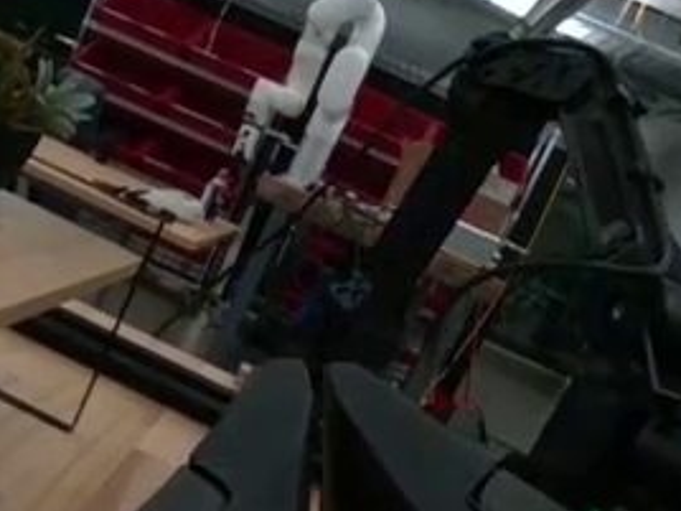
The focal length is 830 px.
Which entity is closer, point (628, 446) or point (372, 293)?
point (628, 446)

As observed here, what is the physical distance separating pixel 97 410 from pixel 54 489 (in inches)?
5.74

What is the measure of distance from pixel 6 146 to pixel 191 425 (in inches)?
12.55

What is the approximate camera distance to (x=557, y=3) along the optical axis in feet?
13.87

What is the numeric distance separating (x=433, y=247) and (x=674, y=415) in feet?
0.92

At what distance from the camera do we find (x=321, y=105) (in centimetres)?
230.9

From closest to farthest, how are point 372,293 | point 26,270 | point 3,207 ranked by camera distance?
point 26,270
point 3,207
point 372,293

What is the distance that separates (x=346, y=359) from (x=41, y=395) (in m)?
0.26

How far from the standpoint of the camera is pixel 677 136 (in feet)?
15.26

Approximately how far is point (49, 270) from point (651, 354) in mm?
352

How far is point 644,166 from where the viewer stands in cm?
56.9

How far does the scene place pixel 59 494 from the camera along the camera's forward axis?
1.732 ft

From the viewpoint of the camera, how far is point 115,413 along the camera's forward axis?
0.69 meters

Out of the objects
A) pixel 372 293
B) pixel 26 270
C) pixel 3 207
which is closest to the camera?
pixel 26 270

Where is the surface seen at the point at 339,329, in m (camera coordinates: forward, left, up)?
(0.717, 0.003, -0.064)

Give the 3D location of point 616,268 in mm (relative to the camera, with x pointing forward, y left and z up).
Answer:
(511, -162, -8)

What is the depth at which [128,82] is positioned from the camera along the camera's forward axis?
3865 millimetres

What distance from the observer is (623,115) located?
0.58 m

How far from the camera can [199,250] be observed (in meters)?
2.06

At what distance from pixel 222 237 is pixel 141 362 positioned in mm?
1476

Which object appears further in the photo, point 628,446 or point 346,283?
point 346,283

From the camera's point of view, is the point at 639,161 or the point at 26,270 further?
the point at 639,161

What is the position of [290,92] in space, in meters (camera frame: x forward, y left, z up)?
(2.410, 0.152, 0.474)
